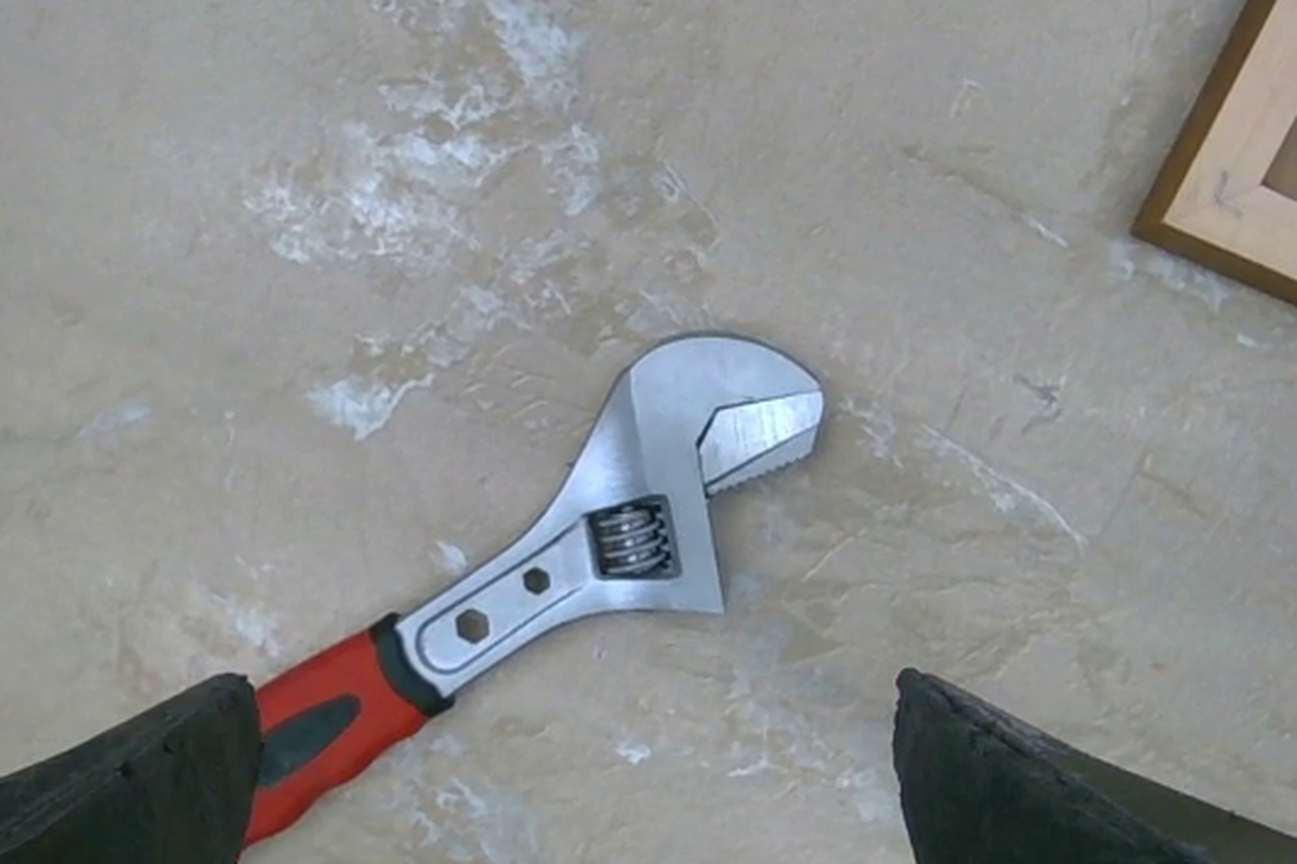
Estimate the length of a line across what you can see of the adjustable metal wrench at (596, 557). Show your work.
Real size ≈ 18.5 cm
Opposite edges: (298, 818), (807, 374)
Size in the image = √((807 − 298)² + (818 − 374)²) = 675 px
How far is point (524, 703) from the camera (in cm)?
28.7
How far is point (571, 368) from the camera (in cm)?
27.2
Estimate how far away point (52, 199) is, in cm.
28.5
